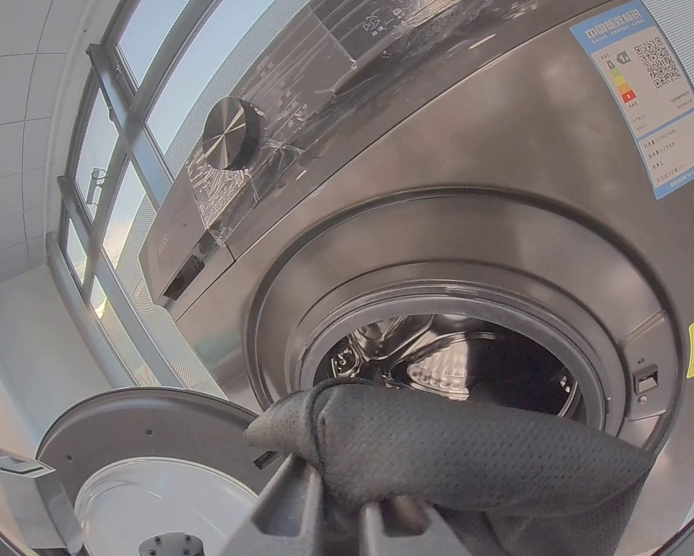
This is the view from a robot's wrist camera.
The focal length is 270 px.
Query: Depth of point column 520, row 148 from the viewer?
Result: Approx. 133 mm
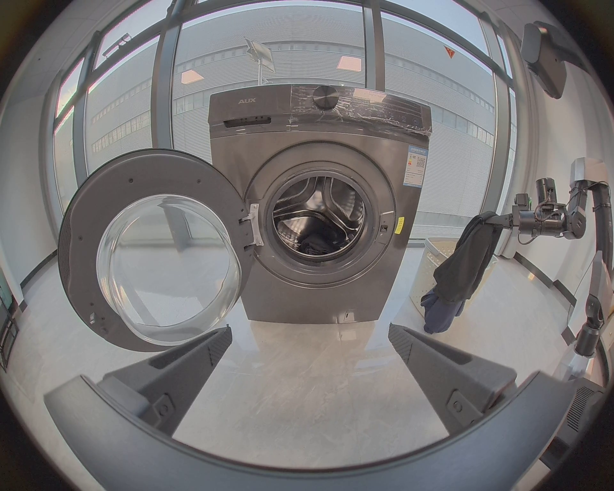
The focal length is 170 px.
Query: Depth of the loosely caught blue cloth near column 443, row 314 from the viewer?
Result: Approx. 536 mm
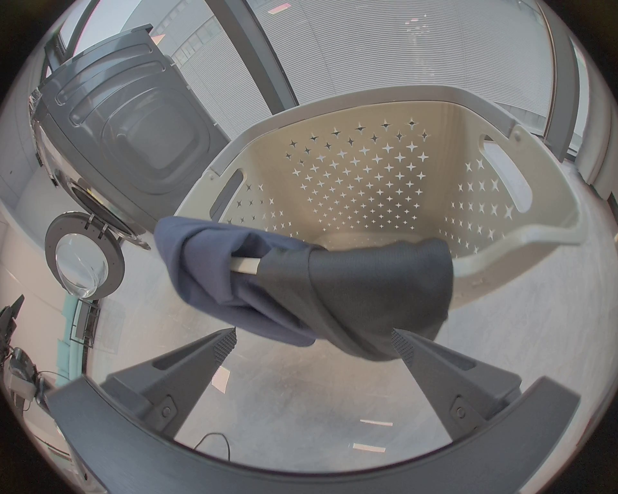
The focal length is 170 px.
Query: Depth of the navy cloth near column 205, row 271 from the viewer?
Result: Approx. 115 mm
